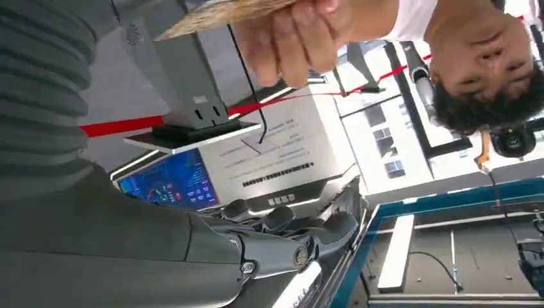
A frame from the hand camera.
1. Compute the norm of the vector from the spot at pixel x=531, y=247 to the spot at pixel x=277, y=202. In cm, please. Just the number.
382.5
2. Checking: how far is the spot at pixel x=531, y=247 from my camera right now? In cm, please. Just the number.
153.5
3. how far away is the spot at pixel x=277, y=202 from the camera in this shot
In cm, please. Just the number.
509.7
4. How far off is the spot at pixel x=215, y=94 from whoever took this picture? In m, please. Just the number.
1.200
